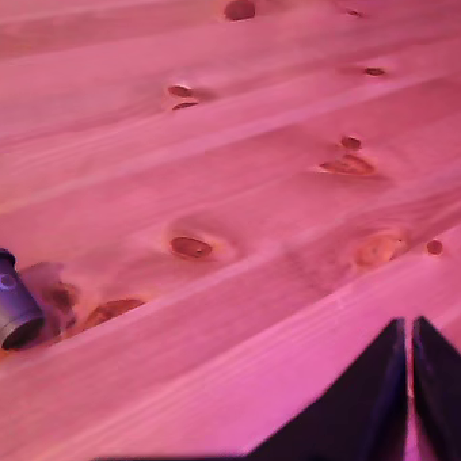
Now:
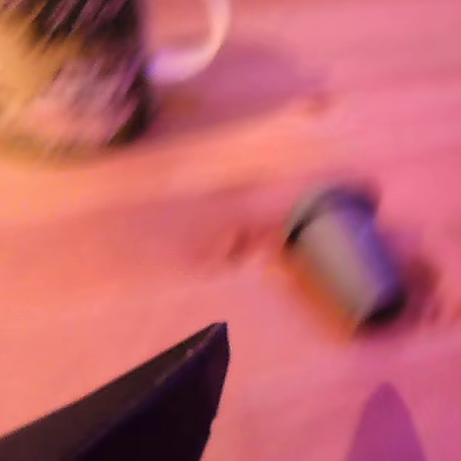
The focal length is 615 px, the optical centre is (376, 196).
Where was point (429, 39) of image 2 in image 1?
[76, 89]
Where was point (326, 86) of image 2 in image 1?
out of view
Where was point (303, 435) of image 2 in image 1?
out of view
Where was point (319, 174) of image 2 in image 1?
out of view
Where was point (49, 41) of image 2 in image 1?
out of view
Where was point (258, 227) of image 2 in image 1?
out of view
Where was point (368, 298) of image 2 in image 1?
[7, 326]
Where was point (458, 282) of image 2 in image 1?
[92, 296]
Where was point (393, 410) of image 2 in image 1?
[38, 395]
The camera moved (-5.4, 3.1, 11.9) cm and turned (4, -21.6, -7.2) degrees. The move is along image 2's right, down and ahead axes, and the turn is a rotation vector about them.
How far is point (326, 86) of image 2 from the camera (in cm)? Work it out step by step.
In image 1: out of view, so can't triangulate
Estimated depth ≈ 29.9 cm
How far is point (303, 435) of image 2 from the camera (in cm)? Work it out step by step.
In image 1: out of view, so can't triangulate
Estimated depth ≈ 17.0 cm
